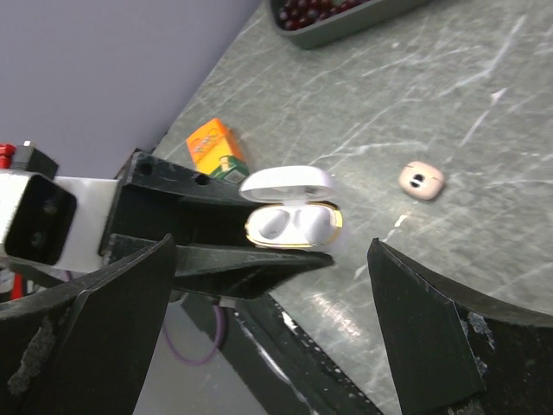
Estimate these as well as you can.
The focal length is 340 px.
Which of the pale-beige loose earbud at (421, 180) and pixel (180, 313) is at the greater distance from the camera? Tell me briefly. Farther: pixel (180, 313)
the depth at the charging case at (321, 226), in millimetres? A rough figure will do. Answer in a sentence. The charging case at (321, 226) sits about 167 mm away.
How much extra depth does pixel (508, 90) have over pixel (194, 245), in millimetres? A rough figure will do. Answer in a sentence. Pixel (508, 90) sits 255 mm further back.
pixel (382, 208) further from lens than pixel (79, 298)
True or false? True
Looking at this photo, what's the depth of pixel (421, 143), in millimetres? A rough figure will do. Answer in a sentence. The depth is 481 mm.
